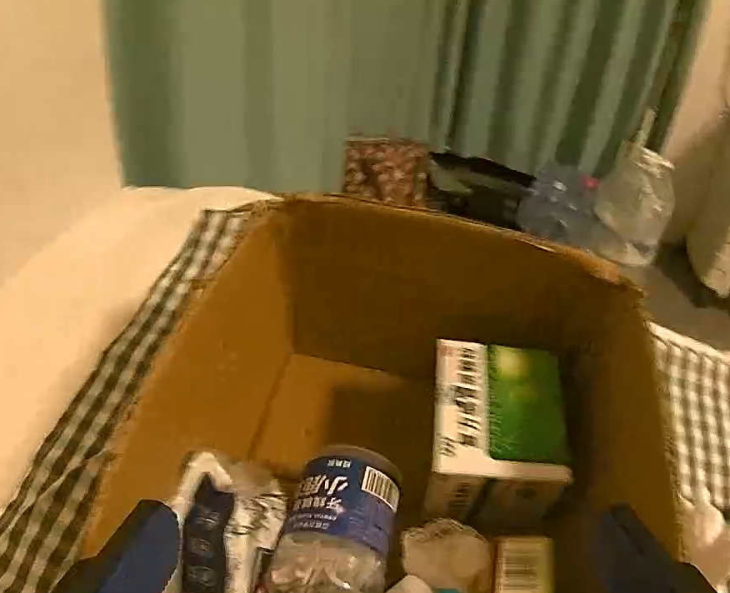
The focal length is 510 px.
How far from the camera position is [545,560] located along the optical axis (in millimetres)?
219

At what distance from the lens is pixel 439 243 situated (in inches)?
11.73

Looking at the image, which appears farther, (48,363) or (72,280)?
(72,280)

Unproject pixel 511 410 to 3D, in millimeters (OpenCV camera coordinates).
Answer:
(85, 65, 284)

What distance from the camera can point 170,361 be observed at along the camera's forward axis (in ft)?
0.71

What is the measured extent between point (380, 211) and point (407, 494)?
0.580ft

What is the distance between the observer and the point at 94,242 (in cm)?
48.6

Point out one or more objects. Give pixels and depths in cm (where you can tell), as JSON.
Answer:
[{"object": "water bottle", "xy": [342, 517]}, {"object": "green-and-white carton", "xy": [500, 430], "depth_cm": 27.4}, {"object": "foil packet", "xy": [217, 567], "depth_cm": 21.5}, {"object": "open cardboard box", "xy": [254, 326], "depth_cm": 30.6}]

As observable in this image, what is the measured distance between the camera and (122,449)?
0.587 ft

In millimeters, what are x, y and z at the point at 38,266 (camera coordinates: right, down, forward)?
(-331, -41, 445)

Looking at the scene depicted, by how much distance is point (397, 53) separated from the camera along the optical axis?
4.984 feet

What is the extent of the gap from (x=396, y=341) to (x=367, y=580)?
16.9 cm

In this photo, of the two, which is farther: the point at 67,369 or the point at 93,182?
the point at 93,182

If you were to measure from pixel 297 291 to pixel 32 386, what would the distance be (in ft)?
0.77

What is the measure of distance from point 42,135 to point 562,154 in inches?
77.07

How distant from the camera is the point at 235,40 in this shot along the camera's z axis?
71.8 cm

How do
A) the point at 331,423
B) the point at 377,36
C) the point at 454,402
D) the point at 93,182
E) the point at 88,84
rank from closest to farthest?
the point at 454,402 → the point at 331,423 → the point at 88,84 → the point at 93,182 → the point at 377,36

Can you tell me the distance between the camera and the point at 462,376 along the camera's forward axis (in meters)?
0.30
